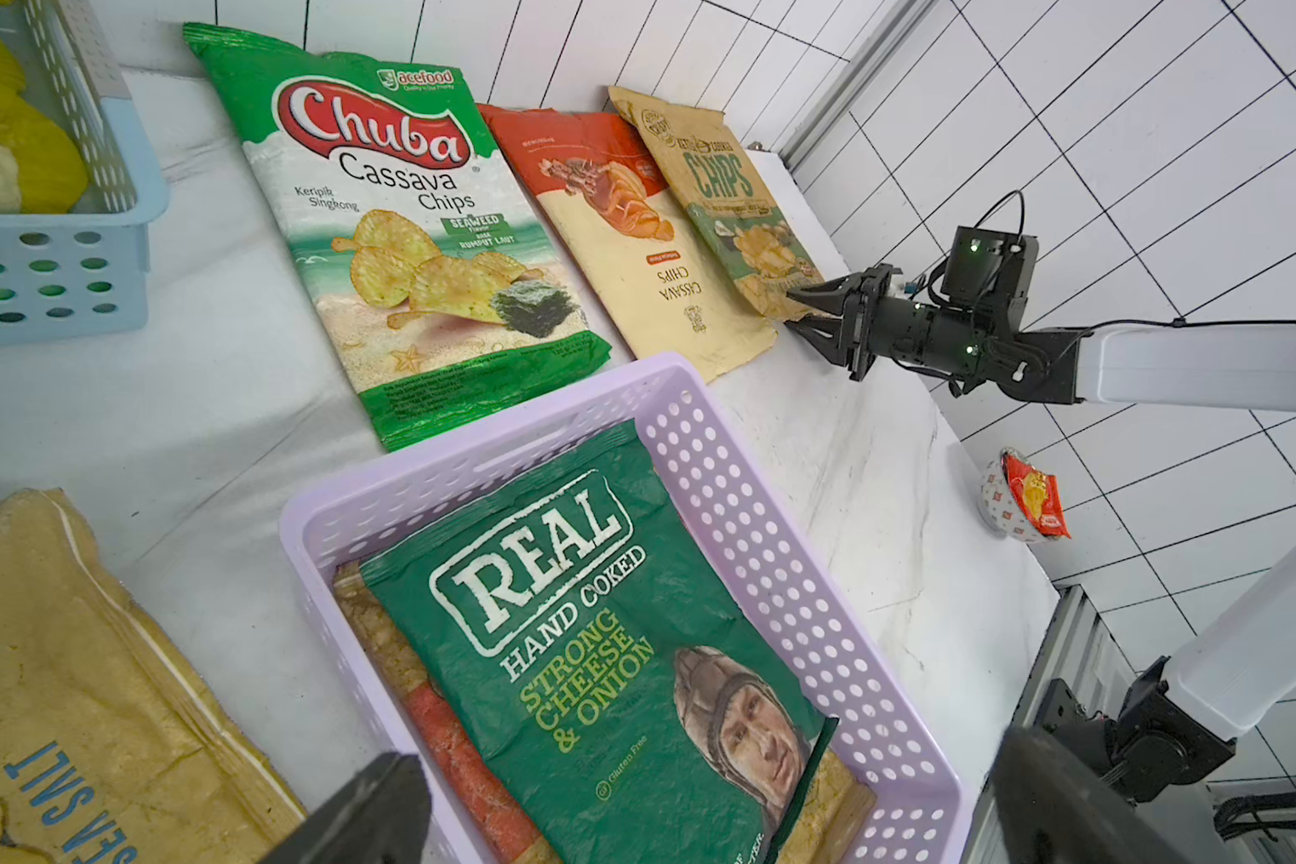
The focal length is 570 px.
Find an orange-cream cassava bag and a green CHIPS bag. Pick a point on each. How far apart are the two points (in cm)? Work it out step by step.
Orange-cream cassava bag: pixel (584, 164), depth ≈ 51.7 cm
Green CHIPS bag: pixel (629, 704), depth ≈ 30.4 cm
Difference across the image ≈ 37.1 cm
Depth difference = 51.7 - 30.4 = 21.3 cm
Total distance = sqrt(difference across the image^2 + depth difference^2) = sqrt(37.1^2 + 21.3^2) = 42.8 cm
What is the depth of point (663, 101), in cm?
64.6
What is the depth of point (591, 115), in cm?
55.9
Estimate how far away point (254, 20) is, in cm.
36.5
